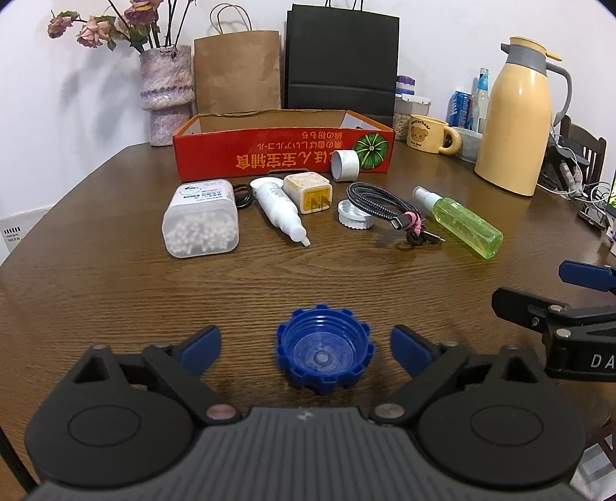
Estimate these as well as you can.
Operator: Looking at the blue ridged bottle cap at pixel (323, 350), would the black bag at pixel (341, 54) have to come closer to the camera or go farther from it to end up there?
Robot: Closer
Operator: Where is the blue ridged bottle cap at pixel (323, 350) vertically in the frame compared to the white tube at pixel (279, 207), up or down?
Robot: Down
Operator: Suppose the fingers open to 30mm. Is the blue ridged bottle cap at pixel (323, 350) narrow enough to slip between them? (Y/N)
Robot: N
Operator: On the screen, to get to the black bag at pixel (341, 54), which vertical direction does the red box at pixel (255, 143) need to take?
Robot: Up
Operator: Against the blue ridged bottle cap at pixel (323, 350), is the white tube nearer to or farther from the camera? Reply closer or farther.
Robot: Farther
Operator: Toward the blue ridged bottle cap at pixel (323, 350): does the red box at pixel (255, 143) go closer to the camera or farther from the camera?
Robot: Closer
